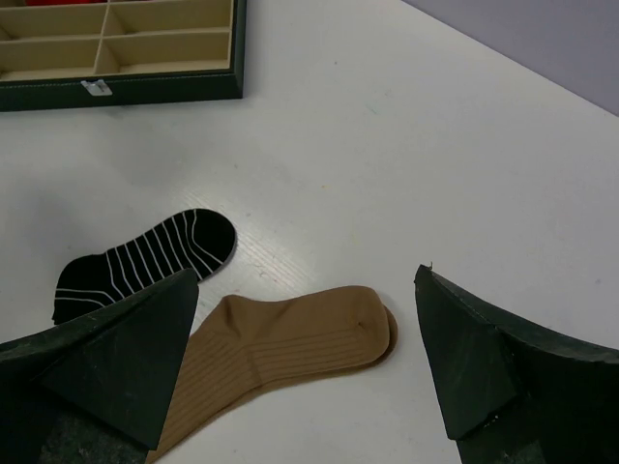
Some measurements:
Someone facing the camera is told to glance toward the black striped sock at <196, 241>. With 12 o'clock straight ahead, should they glance nearer 9 o'clock or 3 o'clock?

3 o'clock

If paint floods the photo upward from the bottom, does the tan sock at <252, 348> stay clear of it longer than the black striped sock at <196, 241>?

No

If the image is read out row by row starting from the top, is the black striped sock at <196, 241> reached before the tan sock at <252, 348>?

Yes

If the gripper pushed the tan sock at <252, 348> sideways away from itself, which way would the tan sock at <252, 348> slide, left or right, from the camera's view?

Left

